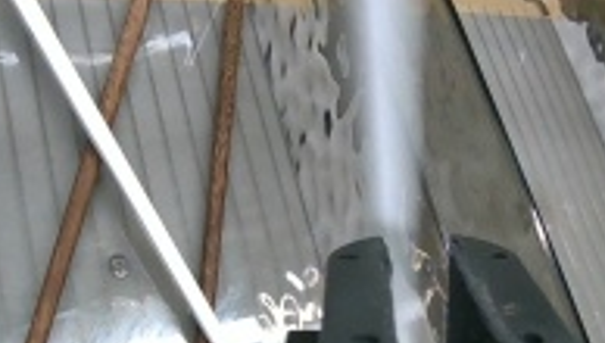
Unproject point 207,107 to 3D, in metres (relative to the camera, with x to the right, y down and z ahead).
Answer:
(-0.036, -0.024, 0.271)

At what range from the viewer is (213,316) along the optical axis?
0.759ft

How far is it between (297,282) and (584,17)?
0.234 m

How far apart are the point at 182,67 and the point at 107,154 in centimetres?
5.3

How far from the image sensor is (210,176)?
257mm

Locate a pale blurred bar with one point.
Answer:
(388,107)

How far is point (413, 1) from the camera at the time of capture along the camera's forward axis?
25.5cm

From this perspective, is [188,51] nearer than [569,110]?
Yes

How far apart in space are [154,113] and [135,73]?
18 mm

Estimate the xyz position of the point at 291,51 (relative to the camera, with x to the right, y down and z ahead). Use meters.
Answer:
(-0.004, -0.046, 0.270)

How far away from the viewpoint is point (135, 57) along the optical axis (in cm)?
26.9

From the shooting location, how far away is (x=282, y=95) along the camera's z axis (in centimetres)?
27.9

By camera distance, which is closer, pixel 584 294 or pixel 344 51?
pixel 344 51

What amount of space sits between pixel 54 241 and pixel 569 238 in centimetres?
22.8

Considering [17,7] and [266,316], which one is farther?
[17,7]

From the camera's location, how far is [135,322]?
0.222m

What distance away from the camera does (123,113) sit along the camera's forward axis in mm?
256

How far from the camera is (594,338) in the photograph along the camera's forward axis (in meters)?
0.294
